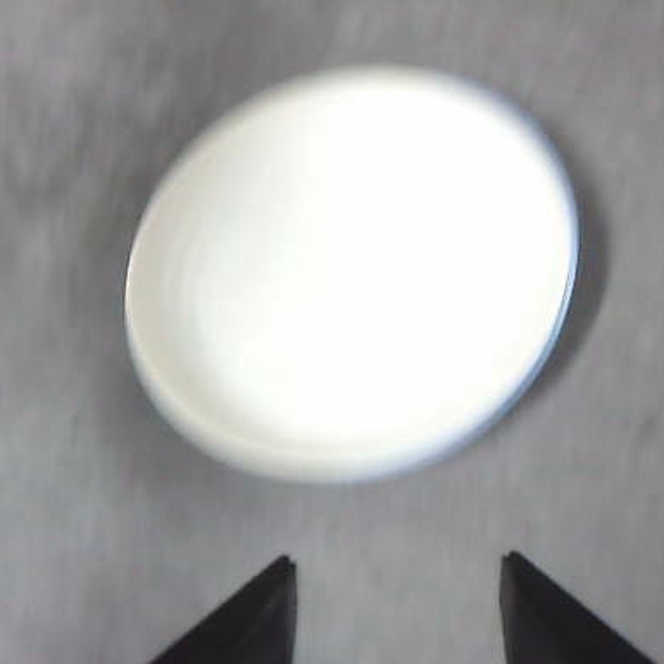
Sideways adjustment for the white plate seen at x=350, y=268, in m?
left 0.022
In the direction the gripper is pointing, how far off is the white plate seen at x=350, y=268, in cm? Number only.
27.1
